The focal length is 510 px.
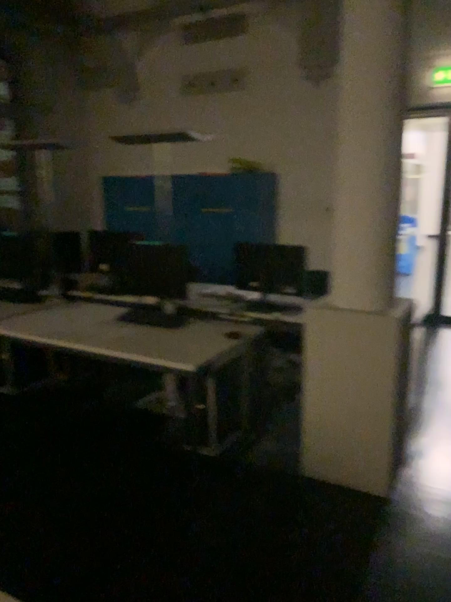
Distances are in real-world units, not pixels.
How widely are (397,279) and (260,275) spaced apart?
116 cm

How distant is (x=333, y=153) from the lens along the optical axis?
2.49 m

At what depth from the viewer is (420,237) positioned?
2404mm

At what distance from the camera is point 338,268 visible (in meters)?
2.58

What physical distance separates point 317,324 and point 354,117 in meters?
1.02

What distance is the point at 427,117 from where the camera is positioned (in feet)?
7.54

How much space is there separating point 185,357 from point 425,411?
1203 mm

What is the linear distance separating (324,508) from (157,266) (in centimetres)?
171

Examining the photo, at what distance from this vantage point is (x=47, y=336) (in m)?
2.99

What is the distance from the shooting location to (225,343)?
2830 mm

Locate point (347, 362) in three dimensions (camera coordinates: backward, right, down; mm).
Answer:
(-2570, 626, 344)

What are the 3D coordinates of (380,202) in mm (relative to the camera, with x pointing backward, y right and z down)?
(-2479, 765, -451)

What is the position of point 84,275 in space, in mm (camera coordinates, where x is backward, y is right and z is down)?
(-4434, -1228, -169)

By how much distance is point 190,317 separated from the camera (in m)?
3.38

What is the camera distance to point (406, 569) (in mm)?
2104

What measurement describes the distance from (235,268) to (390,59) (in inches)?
67.3

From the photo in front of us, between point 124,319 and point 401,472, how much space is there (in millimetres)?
1864

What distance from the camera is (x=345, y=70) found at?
238 centimetres
